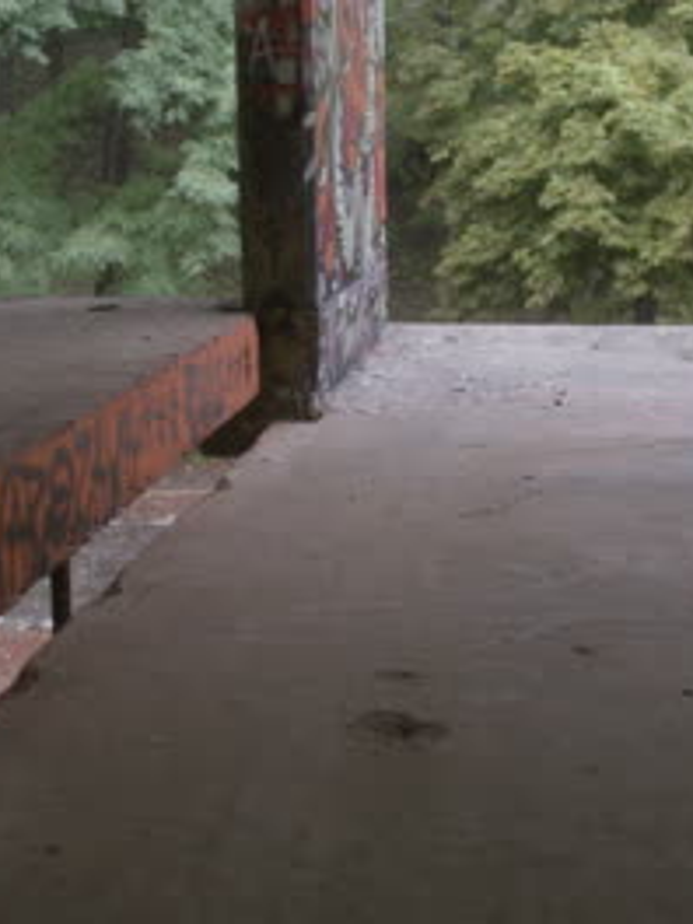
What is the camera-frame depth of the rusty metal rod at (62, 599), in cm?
427.1
